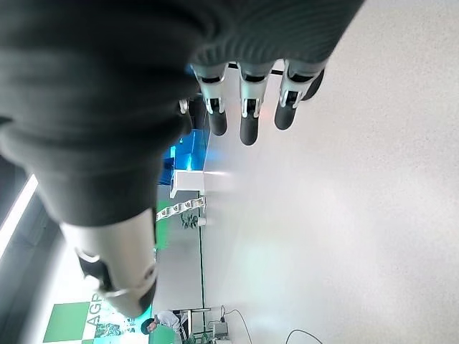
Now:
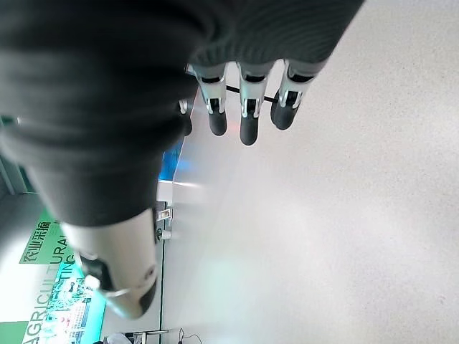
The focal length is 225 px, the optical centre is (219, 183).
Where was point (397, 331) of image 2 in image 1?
[430, 288]
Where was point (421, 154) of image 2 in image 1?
[449, 109]
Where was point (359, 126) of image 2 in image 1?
[385, 88]
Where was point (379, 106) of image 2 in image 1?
[405, 65]
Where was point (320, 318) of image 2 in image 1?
[353, 284]
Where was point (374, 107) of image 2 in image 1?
[399, 67]
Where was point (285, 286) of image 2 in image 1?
[317, 257]
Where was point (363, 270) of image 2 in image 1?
[394, 233]
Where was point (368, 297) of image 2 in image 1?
[401, 259]
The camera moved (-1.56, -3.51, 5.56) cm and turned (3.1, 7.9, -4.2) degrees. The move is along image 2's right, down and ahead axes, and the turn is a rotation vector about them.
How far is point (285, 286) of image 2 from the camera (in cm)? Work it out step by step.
Same point in image 1: (317, 257)
Lens distortion: small
Corrected for the turn = (317, 257) rotated by (-3.1, -7.9, 4.2) degrees = (278, 273)
Shift in y = 273 - 286 = -13 px
Pixels from centre = 273 - 183 = 90 px
Depth = (focal length * move down - pixels from centre * move ahead) / shift = (225 * (-3.51) - 90 * 5.56) / (-13) = (-789.75 - 500.4) / (-13) = -1290.15 / (-13) = 99.2 cm
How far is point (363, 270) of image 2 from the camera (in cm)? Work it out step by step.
Same point in image 1: (394, 233)
Lens distortion: small
Corrected for the turn = (394, 233) rotated by (-3.1, -7.9, 4.2) degrees = (347, 252)
Shift in y = 252 - 270 = -18 px
Pixels from centre = 252 - 183 = 69 px
Depth = (focal length * move down - pixels from centre * move ahead) / shift = (225 * (-3.51) - 69 * 5.56) / (-18) = (-789.75 - 383.64) / (-18) = -1173.39 / (-18) = 65.2 cm
